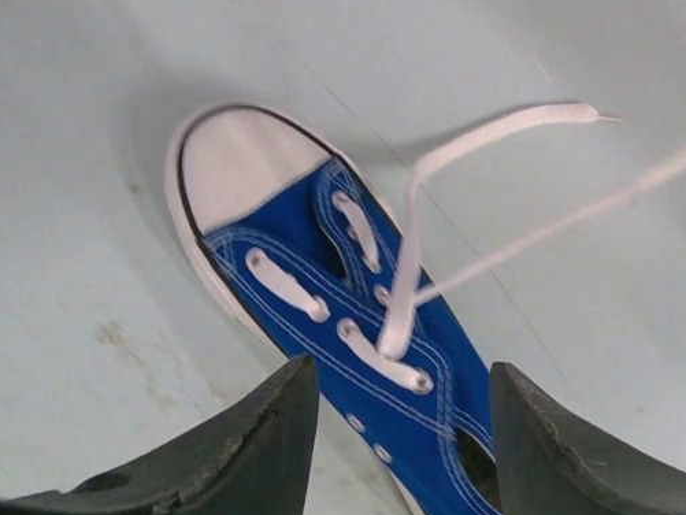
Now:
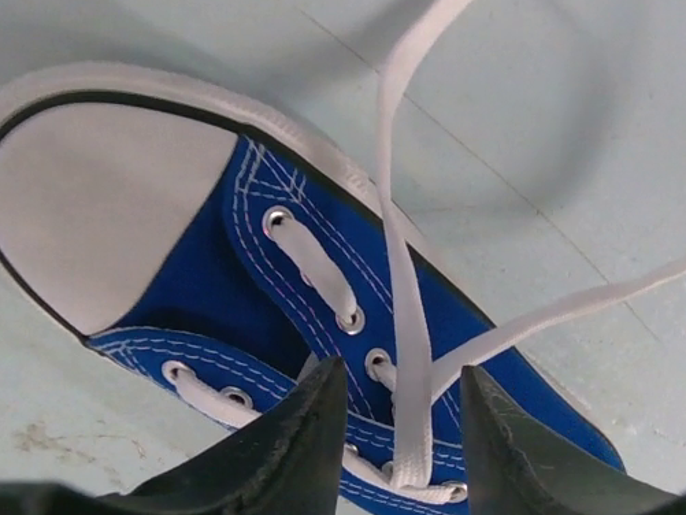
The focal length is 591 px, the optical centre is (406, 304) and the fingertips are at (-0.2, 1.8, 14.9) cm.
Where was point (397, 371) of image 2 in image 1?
[393, 299]
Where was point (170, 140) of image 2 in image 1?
[299, 143]
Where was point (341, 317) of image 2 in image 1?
[368, 260]
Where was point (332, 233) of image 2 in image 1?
[370, 216]
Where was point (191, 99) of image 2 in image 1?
[313, 133]
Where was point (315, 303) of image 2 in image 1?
[354, 244]
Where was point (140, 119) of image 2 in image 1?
[289, 129]
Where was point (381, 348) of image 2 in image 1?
[385, 287]
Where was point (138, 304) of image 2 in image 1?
[250, 216]
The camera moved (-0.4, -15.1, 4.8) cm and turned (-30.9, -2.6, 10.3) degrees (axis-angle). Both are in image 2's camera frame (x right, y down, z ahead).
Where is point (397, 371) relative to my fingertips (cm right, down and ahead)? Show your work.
Match in image 1: (393, 299)
Lens distortion: small
With the camera's turn undone = (393, 299) rotated by (30.9, 2.6, -10.3) degrees = (387, -54)
Shift in y = -54 - 371 = -425 px
Pixels from centre = -54 - 304 = -358 px
Depth = (focal length * move down - pixels from centre * move ahead) / shift = (591 * (-15.1) - (-358) * 4.8) / (-425) = (-8924.1 - (-1718.4)) / (-425) = -7205.7 / (-425) = 17.0 cm
Right of the camera = (x - centre x) * depth / focal length = (397 - 406) * 17.0 / 591 = -0.3 cm
Down from the camera = (y - centre y) * depth / focal length = (371 - 304) * 17.0 / 591 = 1.9 cm
From the fingertips = (right, down, depth) - fingertips = (-0.3, 1.9, 17.0) - (-0.2, 1.8, 14.9) = (-0.1, 0.1, 2.1) cm
Between the fingers? maybe
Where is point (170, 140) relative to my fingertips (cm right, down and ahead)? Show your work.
Match in image 1: (299, 143)
Lens distortion: small
With the camera's turn undone = (299, 143) rotated by (30.9, 2.6, -10.3) degrees = (220, -271)
Shift in y = -271 - 140 = -411 px
Pixels from centre = -271 - 304 = -575 px
Depth = (focal length * move down - pixels from centre * move ahead) / shift = (591 * (-15.1) - (-575) * 4.8) / (-411) = (-8924.1 - (-2760)) / (-411) = -6164.1 / (-411) = 15.0 cm
Right of the camera = (x - centre x) * depth / focal length = (170 - 406) * 15.0 / 591 = -6.0 cm
Down from the camera = (y - centre y) * depth / focal length = (140 - 304) * 15.0 / 591 = -4.2 cm
From the fingertips = (right, down, depth) - fingertips = (-6.0, -4.2, 15.0) - (-0.2, 1.8, 14.9) = (-5.8, -6.0, 0.1) cm
Between the fingers? no
